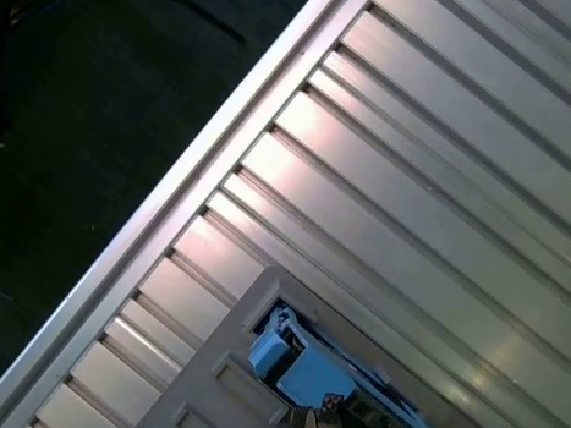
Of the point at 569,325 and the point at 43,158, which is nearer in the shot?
the point at 569,325

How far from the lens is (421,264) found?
1.169ft

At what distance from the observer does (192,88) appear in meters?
1.211

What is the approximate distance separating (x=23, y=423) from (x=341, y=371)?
0.900ft

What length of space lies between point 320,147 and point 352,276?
0.325 ft

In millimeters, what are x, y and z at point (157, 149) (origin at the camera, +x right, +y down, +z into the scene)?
(-315, -157, 1196)

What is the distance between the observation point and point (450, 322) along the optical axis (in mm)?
353

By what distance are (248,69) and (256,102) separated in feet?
2.945

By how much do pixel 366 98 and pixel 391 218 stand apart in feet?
0.302

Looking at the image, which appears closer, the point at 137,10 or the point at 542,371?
the point at 542,371

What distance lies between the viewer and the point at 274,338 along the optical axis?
198 mm

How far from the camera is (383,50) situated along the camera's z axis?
1.210ft

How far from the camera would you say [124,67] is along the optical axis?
3.990ft

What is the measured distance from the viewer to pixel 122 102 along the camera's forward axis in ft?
3.963

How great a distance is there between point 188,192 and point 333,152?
11.1cm

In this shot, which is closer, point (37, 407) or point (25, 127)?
point (37, 407)

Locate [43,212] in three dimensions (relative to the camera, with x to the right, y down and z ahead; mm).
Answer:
(-595, -4, 1184)

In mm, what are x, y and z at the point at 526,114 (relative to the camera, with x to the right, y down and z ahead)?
(181, -75, 365)

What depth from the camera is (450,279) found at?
0.356 metres

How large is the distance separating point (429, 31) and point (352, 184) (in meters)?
0.131

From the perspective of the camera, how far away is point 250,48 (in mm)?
1223
